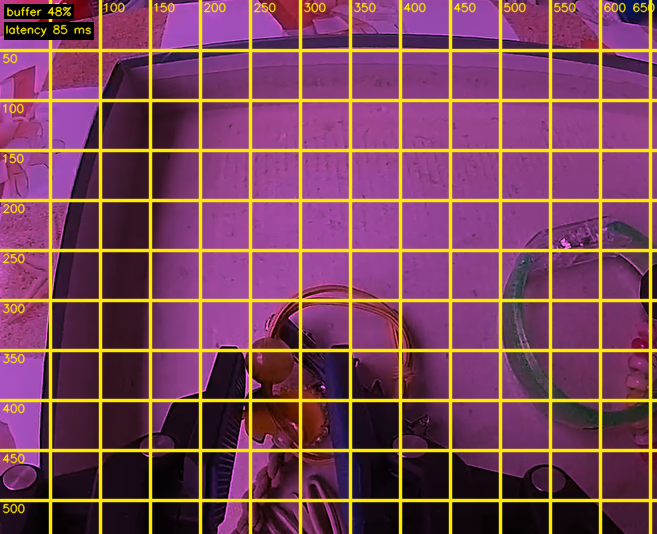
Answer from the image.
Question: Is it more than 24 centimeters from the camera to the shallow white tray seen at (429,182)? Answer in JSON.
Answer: {"value": false}

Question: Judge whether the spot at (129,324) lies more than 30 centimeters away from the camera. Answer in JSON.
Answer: {"value": false}

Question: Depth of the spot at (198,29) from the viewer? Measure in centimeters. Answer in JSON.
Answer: {"value_cm": 20.8}

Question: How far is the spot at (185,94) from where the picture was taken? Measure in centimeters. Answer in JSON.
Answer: {"value_cm": 17.0}

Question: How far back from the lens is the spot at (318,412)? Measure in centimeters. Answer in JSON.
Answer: {"value_cm": 12.3}

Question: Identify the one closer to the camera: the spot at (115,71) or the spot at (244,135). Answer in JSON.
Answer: {"value": "spot at (115,71)"}

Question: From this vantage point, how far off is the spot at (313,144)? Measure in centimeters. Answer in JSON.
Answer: {"value_cm": 17.4}

